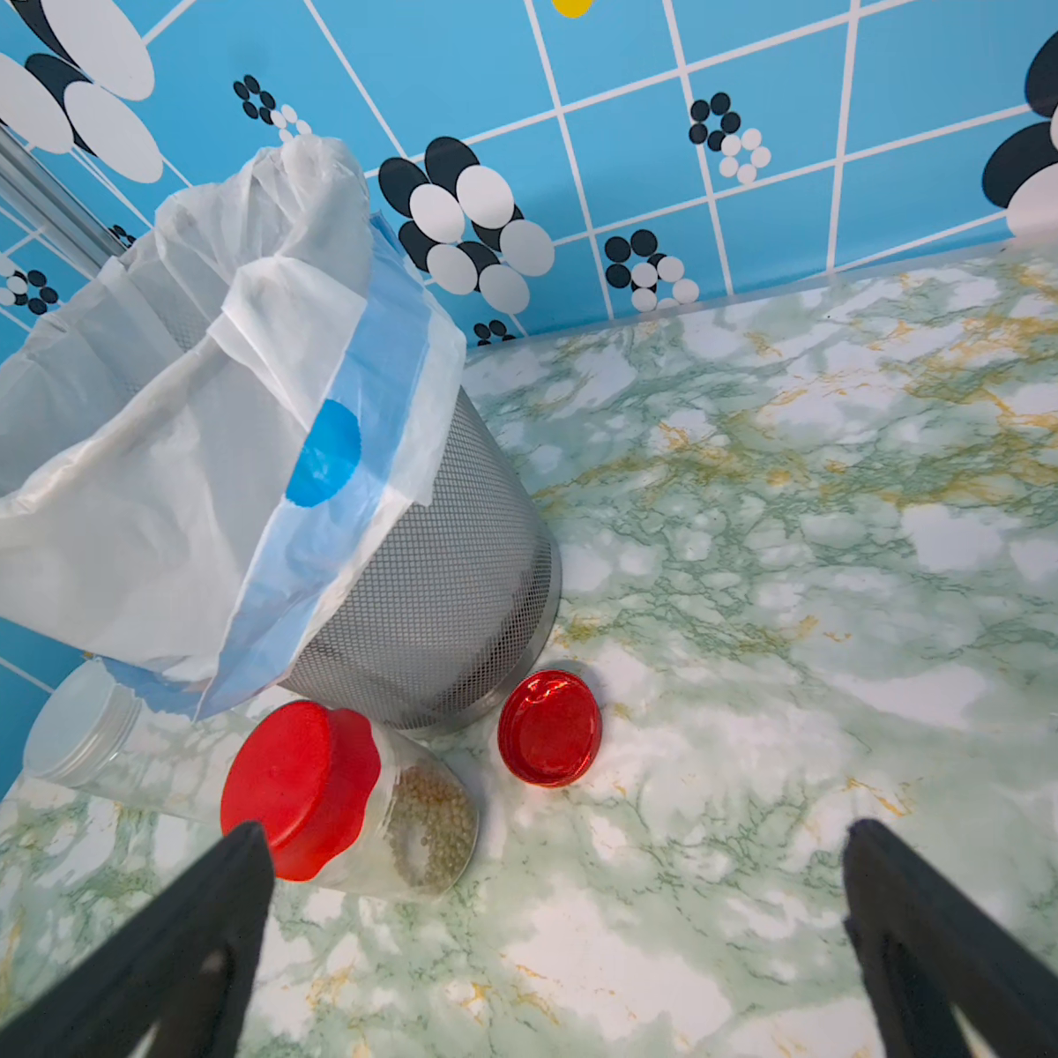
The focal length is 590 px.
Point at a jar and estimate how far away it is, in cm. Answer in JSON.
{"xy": [364, 813], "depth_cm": 27.0}
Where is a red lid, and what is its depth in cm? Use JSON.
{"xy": [306, 765], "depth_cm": 26.5}
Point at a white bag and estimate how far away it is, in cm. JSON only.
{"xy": [117, 509], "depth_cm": 19.7}
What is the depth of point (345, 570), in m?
0.20
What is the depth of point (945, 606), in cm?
31.1
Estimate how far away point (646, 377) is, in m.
0.50
